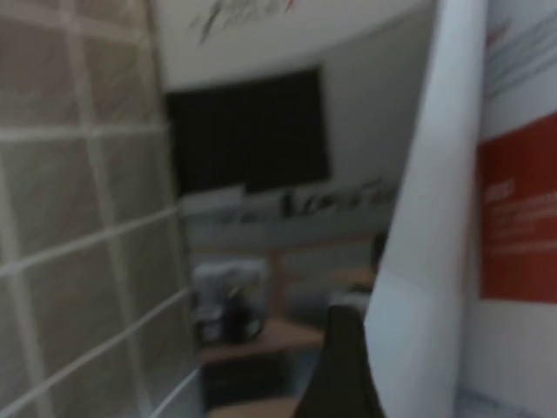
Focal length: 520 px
Q1. I'm checking: the spot at [364, 401] further than 4 cm from the camera?
A1. Yes.

Q2. What is the depth value of the spot at [335, 344]? Reply in plain English.
A2. Relative to the camera, the spot at [335, 344] sits at a depth of 9.3 cm.

Q3. Does the spot at [339, 381] lie beyond 5 cm of the camera?
A3. Yes.

